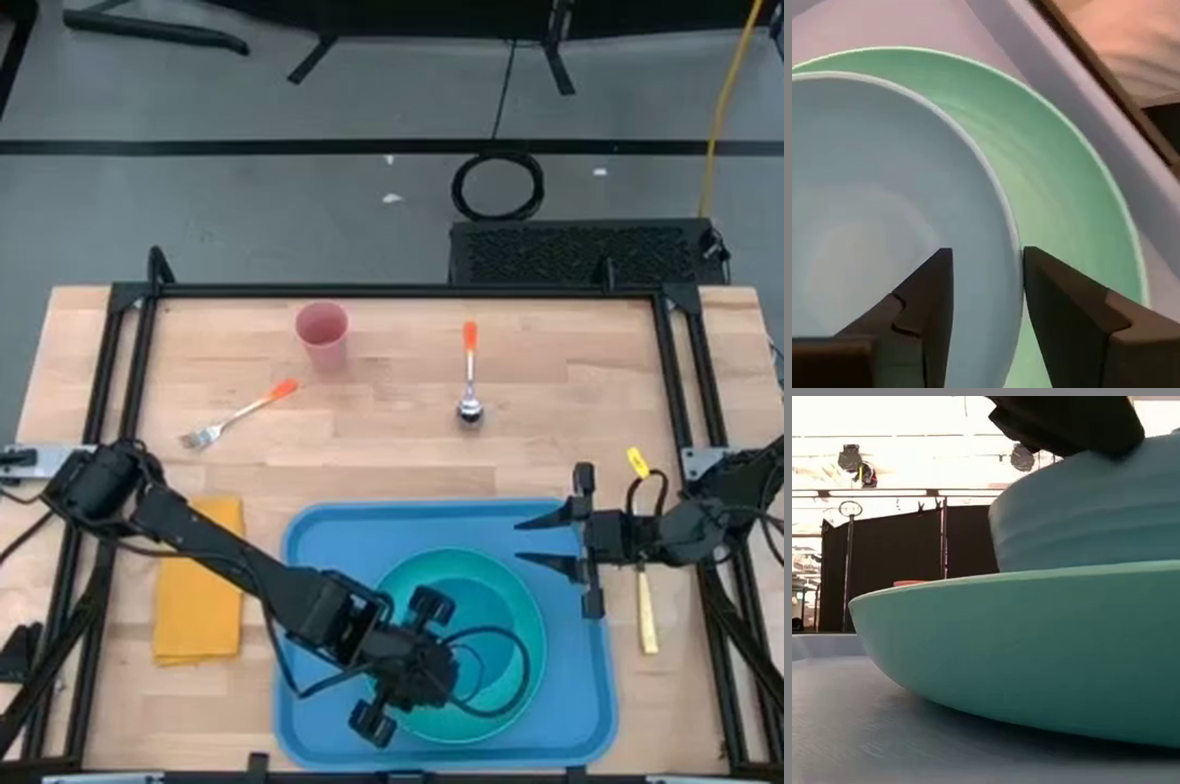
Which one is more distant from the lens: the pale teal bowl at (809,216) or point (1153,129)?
point (1153,129)
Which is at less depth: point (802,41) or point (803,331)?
point (803,331)
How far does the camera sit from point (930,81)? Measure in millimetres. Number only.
194
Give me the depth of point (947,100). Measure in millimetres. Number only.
199
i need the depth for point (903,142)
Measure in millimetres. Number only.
127
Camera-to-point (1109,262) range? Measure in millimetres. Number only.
167
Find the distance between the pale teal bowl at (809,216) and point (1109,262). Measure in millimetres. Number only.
135
